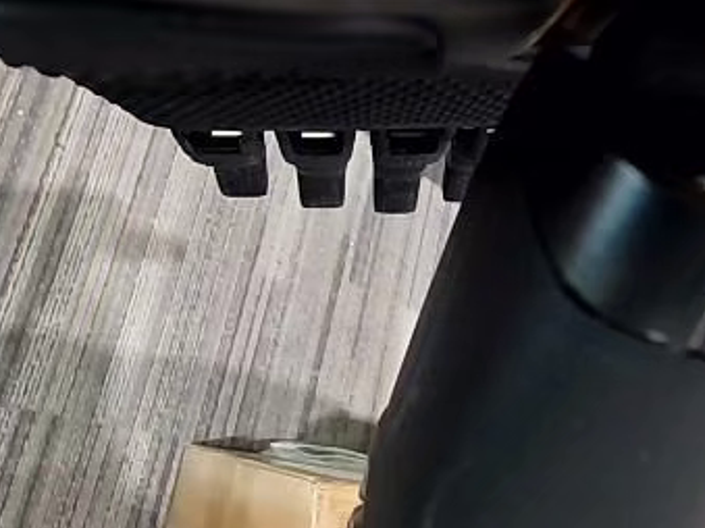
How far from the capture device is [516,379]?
0.197 ft

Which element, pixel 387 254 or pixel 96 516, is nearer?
pixel 96 516

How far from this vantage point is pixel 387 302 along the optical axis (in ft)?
2.308

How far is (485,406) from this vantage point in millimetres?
63

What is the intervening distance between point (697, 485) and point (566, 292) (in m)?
0.024

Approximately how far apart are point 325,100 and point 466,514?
2.24 inches

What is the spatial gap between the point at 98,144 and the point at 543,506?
51.6 cm

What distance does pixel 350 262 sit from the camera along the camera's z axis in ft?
2.201

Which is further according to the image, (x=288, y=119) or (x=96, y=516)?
(x=96, y=516)

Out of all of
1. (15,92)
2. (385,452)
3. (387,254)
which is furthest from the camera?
(387,254)

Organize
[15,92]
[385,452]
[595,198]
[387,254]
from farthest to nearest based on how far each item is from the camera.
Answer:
[387,254]
[15,92]
[385,452]
[595,198]

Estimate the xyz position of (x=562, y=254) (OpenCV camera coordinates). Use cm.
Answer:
(1.8, -0.1, 5.4)

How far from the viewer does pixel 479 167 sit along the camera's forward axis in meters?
0.063

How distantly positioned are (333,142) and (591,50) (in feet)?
0.372

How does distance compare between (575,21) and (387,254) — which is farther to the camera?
(387,254)

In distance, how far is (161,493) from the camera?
20.66 inches

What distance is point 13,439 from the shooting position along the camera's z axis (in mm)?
462

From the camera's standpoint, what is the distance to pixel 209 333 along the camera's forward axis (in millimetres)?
561

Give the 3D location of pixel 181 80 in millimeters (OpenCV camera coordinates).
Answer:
(-21, -23, 79)

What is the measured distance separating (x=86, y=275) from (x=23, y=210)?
65 mm

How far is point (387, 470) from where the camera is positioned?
0.079 m

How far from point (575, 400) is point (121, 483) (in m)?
0.517

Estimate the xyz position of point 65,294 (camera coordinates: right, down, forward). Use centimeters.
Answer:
(-22.1, 2.3, 49.1)
